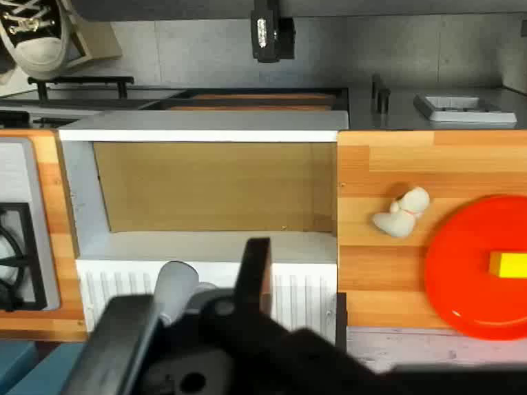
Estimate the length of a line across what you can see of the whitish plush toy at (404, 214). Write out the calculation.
Physical size ≈ 6.3 cm
Opposite edges: (382, 230), (429, 198)
Size in the image = √((429 − 382)² + (230 − 198)²) = 57 px
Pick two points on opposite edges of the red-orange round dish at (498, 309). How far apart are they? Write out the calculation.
Physical size ≈ 17.9 cm
Opposite edges: (477, 337), (521, 196)
Size in the image = √((521 − 477)² + (337 − 196)²) = 148 px
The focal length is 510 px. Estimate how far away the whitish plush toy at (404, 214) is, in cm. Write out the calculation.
Distance = focal length × physical size ÷ size in the image = 510 × 6.3 ÷ 57 = 56.4 cm
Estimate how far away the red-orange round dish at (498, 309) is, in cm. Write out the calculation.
Distance = focal length × physical size ÷ size in the image = 510 × 17.9 ÷ 148 = 61.7 cm
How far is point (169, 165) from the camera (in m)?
0.69
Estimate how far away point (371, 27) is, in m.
1.12
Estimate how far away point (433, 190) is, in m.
0.58
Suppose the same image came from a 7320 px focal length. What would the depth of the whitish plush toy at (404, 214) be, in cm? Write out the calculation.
Distance = focal length × physical size ÷ size in the image = 7320 × 6.3 ÷ 57 = 809.1 cm
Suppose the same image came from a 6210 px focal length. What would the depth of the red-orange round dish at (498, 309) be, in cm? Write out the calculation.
Distance = focal length × physical size ÷ size in the image = 6210 × 17.9 ÷ 148 = 751.1 cm
